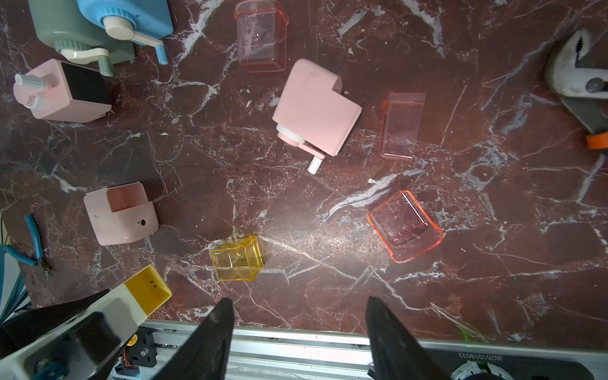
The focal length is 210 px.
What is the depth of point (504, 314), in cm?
24.6
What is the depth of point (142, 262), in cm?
37.5
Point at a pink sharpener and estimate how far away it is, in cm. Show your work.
Pixel: (315, 116)
Edges: (280, 100), (346, 136)
Apparent span = √((346 − 280)² + (136 − 100)²) = 75 px
True span ≈ 7.4 cm
Depth = focal length × true span / apparent span = 210 × 7.4 / 75 = 20.7 cm
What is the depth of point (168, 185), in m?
0.33
